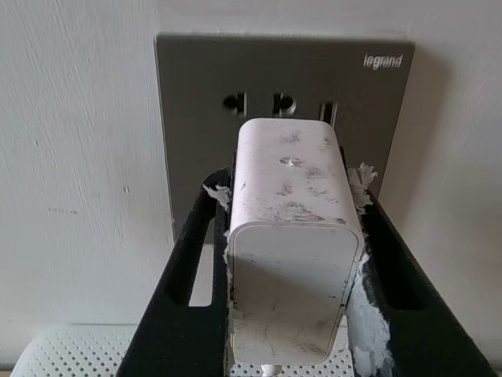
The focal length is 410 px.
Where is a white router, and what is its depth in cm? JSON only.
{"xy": [62, 374], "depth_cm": 19.5}
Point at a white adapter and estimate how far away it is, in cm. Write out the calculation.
Pixel: (294, 239)
Edges: (227, 238), (363, 248)
Size in the image = √((363 - 227)² + (248 - 238)²) = 136 px
Real size ≈ 2.9 cm
Distance = focal length × real size / size in the image = 410 × 2.9 / 136 = 8.7 cm
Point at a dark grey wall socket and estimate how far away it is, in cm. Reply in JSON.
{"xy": [196, 94], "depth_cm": 14.3}
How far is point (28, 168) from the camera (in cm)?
16.7
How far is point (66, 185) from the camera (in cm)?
17.2
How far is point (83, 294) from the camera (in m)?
0.203
